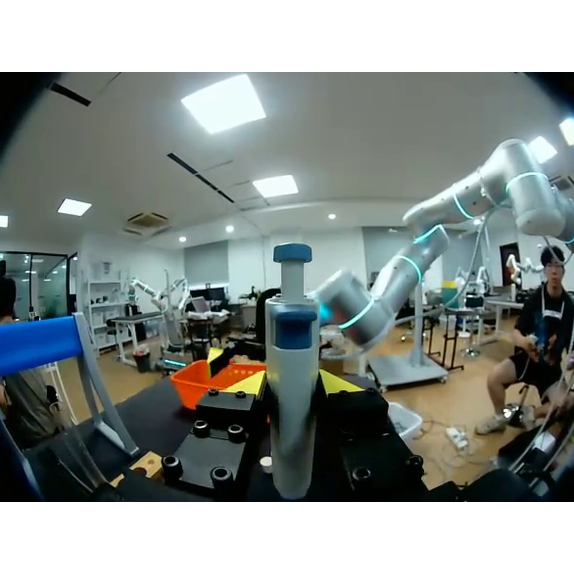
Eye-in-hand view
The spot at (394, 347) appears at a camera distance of 10 ft.
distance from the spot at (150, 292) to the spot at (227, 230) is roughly 9 ft
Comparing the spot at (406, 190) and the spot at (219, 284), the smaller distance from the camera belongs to the spot at (406, 190).
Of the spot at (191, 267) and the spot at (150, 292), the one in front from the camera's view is the spot at (150, 292).
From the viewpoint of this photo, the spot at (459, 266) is 14 ft away.
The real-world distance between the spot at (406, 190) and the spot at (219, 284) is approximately 17 ft.
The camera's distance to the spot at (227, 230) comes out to 16 ft.
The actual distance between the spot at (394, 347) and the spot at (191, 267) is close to 19 ft.
